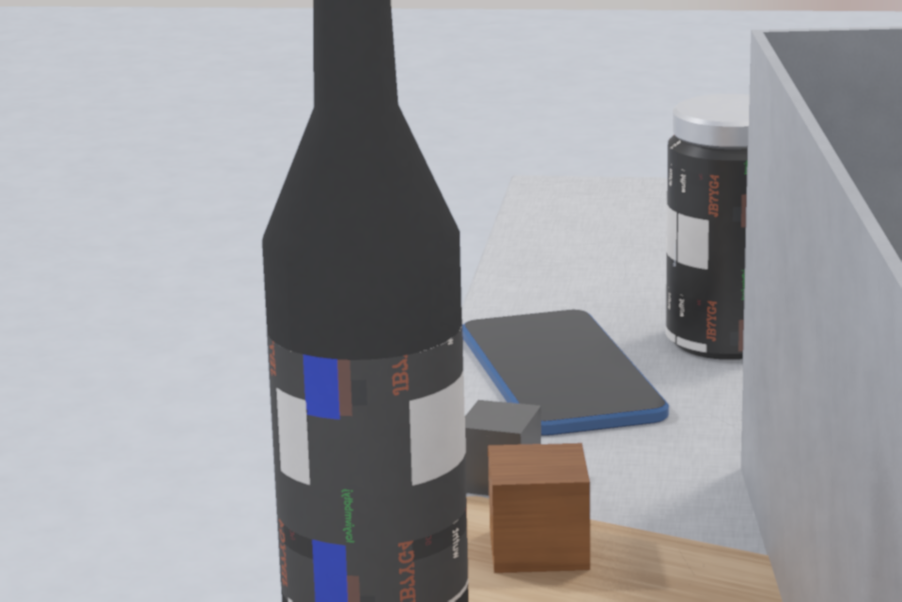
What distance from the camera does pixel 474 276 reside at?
136.4 cm

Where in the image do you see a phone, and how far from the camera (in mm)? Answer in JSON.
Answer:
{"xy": [565, 371], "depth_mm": 1186}

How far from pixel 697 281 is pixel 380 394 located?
0.420 meters

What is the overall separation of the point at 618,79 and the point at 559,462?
3.889 meters

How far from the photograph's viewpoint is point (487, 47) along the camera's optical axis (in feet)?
16.849

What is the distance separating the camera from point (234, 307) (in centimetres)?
348.6

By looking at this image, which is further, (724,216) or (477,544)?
(724,216)

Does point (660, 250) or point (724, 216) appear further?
point (660, 250)

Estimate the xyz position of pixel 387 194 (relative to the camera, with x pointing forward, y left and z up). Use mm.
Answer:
(805, 23, 39)

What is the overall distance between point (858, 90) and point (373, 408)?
320 mm

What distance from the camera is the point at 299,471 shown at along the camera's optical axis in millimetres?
839

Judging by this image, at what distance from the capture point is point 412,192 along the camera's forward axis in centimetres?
81.1

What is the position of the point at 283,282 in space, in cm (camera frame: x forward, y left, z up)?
(81.7, 6.3, 0.7)

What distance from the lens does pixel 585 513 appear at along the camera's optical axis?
0.968m

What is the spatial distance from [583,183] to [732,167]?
0.373 metres

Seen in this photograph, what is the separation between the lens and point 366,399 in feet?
2.685

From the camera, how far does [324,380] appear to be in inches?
32.23

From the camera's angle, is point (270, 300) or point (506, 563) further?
point (506, 563)
